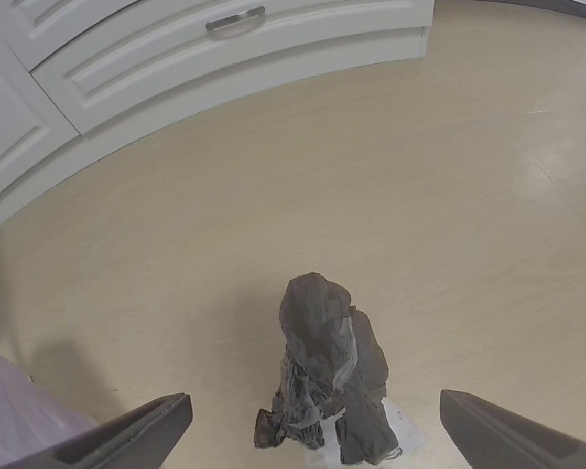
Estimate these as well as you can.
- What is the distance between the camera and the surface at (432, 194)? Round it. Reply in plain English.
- The camera is 34 cm from the surface at (432, 194).
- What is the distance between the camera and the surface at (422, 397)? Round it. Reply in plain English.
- The camera is 22 cm from the surface at (422, 397).
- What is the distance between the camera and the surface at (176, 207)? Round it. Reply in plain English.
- The camera is 43 cm from the surface at (176, 207).
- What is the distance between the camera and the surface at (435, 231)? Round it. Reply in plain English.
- The camera is 32 cm from the surface at (435, 231).
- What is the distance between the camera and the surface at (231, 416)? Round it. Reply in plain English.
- The camera is 25 cm from the surface at (231, 416).
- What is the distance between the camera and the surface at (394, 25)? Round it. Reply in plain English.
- The camera is 47 cm from the surface at (394, 25).
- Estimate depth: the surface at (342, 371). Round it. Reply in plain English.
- I'd say 11 cm.
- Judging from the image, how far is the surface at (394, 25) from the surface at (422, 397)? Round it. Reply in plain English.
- I'd say 65 cm.
